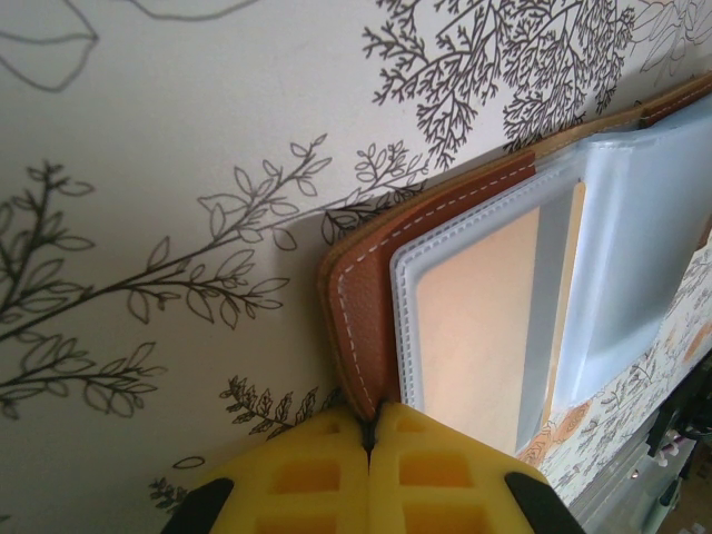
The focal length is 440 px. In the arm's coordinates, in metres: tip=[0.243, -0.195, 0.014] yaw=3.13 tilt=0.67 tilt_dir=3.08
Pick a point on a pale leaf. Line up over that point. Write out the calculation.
Pale leaf: at (645, 223)
Spot straight below the gripper: (359, 417)
Gap right in the image ≈ 0.093 m
Gap up in the image ≈ 0.026 m
Image right, in the arm's axes = (cos(yaw), sin(yaw)) = (cos(3.13), sin(3.13)) = (-1.000, 0.012)
Image up, in the arm's axes = (-sin(yaw), cos(yaw)) = (-0.012, -1.000)
Move = gap right × image right + gap up × image up = 0.093 × (-1.000, 0.012) + 0.026 × (-0.012, -1.000) = (-0.093, -0.025) m
New position = tip + move = (0.243, -0.195) + (-0.093, -0.025) = (0.150, -0.220) m
Distance to move = √((-0.093)² + (-0.025)²) = 0.096 m
Already lined up (within 0.02 m)? 0.096 ≥ 0.02, so no
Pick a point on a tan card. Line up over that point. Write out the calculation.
Tan card: at (478, 323)
Spot straight below the gripper: (359, 417)
Gap right in the image ≈ 0.025 m
Gap up in the image ≈ 0.019 m
Image right, in the arm's axes = (cos(yaw), sin(yaw)) = (cos(3.13), sin(3.13)) = (-1.000, 0.012)
Image up, in the arm's axes = (-sin(yaw), cos(yaw)) = (-0.012, -1.000)
Move = gap right × image right + gap up × image up = 0.025 × (-1.000, 0.012) + 0.019 × (-0.012, -1.000) = (-0.025, -0.019) m
New position = tip + move = (0.243, -0.195) + (-0.025, -0.019) = (0.218, -0.214) m
Distance to move = √((-0.025)² + (-0.019)²) = 0.031 m
Already lined up (within 0.02 m)? 0.031 ≥ 0.02, so no
